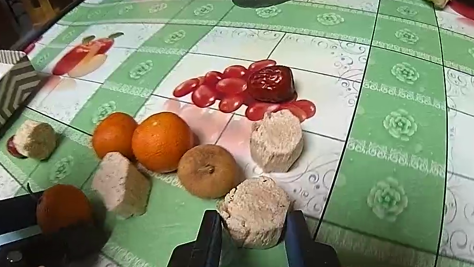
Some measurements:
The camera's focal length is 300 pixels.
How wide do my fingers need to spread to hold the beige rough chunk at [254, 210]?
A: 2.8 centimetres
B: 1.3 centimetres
A: 2.8 centimetres
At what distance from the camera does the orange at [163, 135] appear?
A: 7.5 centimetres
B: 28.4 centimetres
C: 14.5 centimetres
C: 14.5 centimetres
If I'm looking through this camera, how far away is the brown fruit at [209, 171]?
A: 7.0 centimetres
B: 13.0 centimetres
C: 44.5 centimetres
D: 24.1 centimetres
B: 13.0 centimetres
